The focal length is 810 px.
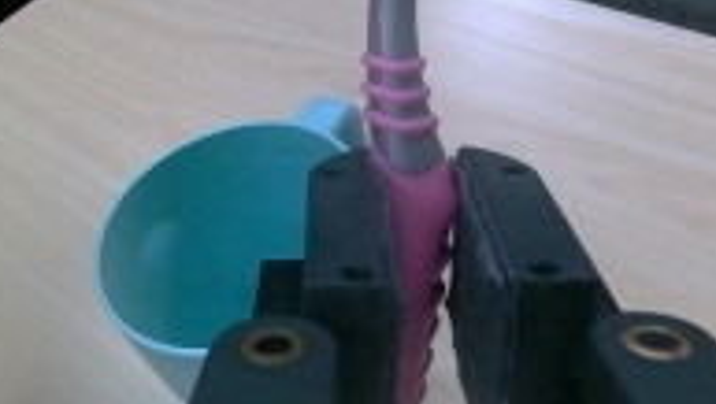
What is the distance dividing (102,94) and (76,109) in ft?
0.06

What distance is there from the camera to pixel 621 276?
0.32 m

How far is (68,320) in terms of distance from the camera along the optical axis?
0.36 metres

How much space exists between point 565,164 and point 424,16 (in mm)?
136

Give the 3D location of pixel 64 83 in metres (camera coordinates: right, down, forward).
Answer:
(-0.173, -0.070, 0.470)

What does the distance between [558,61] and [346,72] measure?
0.11 meters

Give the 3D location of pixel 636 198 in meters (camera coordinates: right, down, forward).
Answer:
(0.117, -0.002, 0.342)

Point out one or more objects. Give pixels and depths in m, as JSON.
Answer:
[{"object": "teal cup", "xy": [209, 257], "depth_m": 0.295}, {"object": "pink toothbrush", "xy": [402, 98], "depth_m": 0.091}]

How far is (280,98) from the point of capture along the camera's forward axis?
426mm

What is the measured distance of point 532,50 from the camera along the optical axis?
0.41m

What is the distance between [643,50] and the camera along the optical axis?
399 mm

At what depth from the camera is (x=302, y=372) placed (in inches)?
2.64

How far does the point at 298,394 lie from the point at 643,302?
0.27m

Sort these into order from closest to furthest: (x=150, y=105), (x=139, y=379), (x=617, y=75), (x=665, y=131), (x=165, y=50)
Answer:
1. (x=139, y=379)
2. (x=665, y=131)
3. (x=617, y=75)
4. (x=150, y=105)
5. (x=165, y=50)

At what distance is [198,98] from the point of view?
43.8 cm

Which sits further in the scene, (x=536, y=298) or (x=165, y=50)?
(x=165, y=50)

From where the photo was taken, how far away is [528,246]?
3.23 inches

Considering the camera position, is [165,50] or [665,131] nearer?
[665,131]
